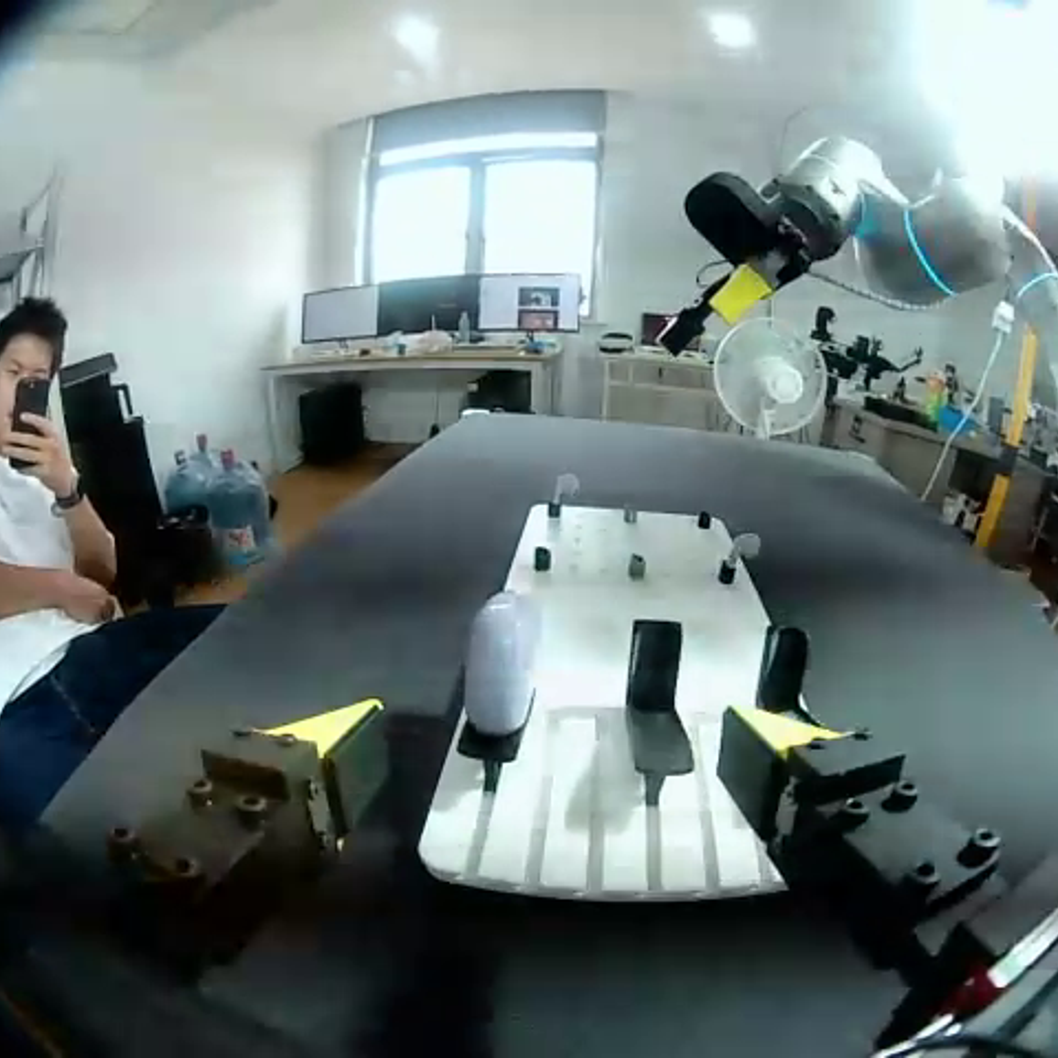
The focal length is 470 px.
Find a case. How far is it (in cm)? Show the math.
Location: (501, 664)
Opposite edges: (465, 661), (533, 666)
Span in pixels = √((533 − 465)² + (666 − 661)²) = 68 px
True span ≈ 2.3 cm
Distance = focal length × true span ÷ span in pixels = 470 × 2.3 ÷ 68 = 15.9 cm
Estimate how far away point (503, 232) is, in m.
2.467
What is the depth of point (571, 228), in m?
2.397
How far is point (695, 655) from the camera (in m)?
0.221
